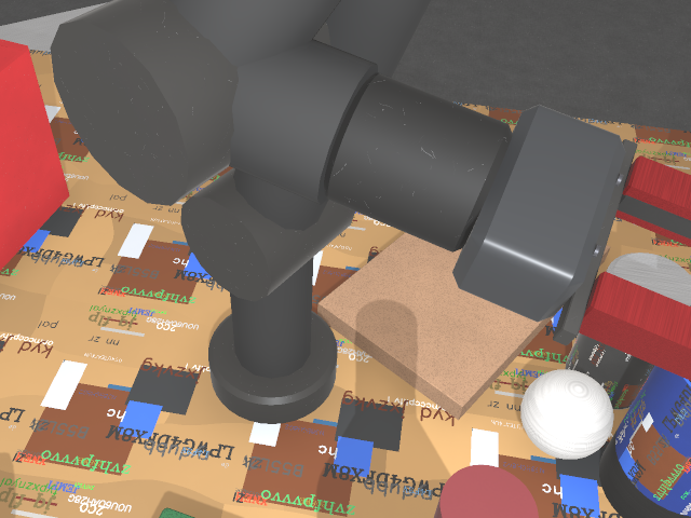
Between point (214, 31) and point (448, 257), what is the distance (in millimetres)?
458

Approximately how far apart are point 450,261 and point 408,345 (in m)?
0.11

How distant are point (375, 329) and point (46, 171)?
353 mm

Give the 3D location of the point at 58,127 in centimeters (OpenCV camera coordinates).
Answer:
(-32.4, -14.8, 84.0)

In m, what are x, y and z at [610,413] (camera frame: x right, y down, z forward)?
(0.193, 0.113, 0.553)

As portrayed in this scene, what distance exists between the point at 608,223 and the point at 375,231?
1.519ft

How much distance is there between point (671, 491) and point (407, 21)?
1.194 ft

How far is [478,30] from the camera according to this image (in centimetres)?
248.6

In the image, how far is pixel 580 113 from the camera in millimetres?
2182

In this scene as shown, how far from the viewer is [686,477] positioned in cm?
48.8

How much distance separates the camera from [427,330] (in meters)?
0.64

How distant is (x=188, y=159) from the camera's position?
27.4cm

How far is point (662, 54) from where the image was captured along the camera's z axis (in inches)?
95.88

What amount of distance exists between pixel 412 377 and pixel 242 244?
22.4 centimetres

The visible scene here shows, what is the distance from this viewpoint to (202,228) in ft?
1.56

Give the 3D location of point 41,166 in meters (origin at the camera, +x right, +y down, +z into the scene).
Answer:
(-0.288, -0.088, 0.704)

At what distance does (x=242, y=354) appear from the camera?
573 millimetres

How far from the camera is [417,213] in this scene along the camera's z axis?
284mm
